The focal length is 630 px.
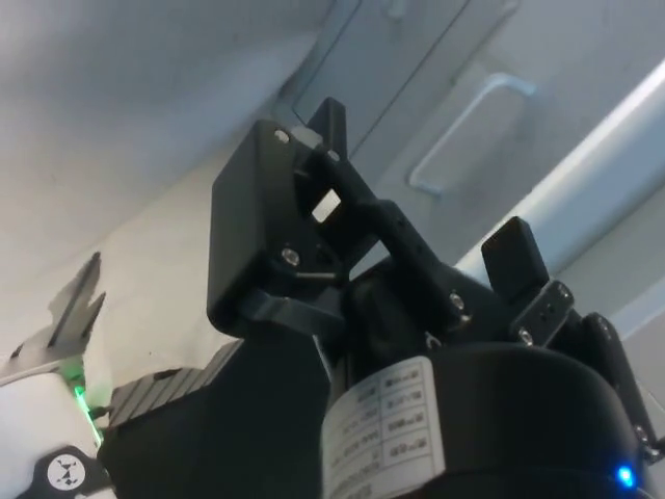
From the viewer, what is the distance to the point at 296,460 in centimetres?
115.8

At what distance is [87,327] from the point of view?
2.253 ft

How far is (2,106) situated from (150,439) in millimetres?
825

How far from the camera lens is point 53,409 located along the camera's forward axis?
0.679m

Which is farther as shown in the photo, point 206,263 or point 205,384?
point 205,384

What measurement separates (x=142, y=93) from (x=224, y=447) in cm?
82.0

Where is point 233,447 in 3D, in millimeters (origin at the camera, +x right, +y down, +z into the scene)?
(-183, 338, 1148)

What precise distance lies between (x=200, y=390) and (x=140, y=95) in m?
0.814

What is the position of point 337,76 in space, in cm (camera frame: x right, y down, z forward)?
(0.2, -15.6, 53.7)

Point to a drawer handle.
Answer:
(453, 131)

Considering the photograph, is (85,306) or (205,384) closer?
(85,306)

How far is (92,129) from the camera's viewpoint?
46.7 cm

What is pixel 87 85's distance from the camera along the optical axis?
17.05 inches

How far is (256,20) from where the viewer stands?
48.4 centimetres

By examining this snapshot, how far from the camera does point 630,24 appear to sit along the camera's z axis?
0.260 metres

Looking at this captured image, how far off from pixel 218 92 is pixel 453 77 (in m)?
0.185

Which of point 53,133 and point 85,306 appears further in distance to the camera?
point 85,306

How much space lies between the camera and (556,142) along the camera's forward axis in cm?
28.9
